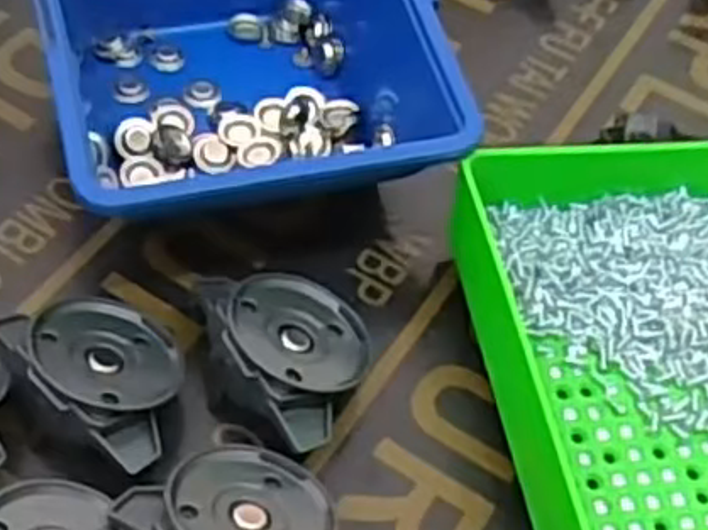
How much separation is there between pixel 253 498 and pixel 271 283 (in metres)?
0.066

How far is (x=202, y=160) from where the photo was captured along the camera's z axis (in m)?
0.350

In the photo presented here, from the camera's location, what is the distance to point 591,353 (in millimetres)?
307

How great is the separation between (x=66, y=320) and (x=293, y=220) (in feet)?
0.293

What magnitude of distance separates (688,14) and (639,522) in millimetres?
241

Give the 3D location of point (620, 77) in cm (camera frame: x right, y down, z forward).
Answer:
(10.0, -7.1, 40.9)

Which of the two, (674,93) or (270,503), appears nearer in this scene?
(270,503)

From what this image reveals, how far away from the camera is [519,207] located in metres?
0.333

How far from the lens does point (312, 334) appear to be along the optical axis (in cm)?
29.6

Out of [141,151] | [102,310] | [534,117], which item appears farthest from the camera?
[534,117]

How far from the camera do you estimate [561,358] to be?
1.006ft

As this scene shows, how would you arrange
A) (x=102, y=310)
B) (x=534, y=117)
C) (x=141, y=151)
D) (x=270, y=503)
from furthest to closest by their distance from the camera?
(x=534, y=117), (x=141, y=151), (x=102, y=310), (x=270, y=503)

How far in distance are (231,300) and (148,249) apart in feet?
0.171

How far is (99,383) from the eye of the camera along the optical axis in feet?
0.893

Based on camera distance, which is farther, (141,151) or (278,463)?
(141,151)

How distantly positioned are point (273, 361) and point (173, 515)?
0.053 metres

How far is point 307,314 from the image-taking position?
300 millimetres

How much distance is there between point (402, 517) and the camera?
28.4cm

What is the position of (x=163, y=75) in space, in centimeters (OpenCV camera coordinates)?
(-6.9, -6.9, 37.9)

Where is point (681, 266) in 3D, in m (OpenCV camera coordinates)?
(0.098, 0.001, 0.324)

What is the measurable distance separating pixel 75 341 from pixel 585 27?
0.249 meters

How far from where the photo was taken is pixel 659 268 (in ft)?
1.059
